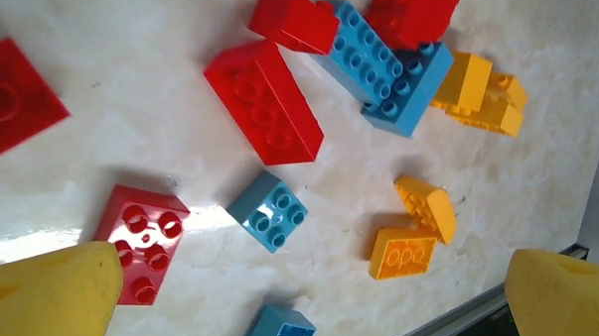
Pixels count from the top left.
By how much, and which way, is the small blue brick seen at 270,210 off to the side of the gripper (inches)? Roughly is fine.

1 to the left

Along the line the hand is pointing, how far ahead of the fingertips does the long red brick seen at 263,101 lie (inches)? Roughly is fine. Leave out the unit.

4

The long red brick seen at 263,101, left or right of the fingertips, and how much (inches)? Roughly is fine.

1 to the left

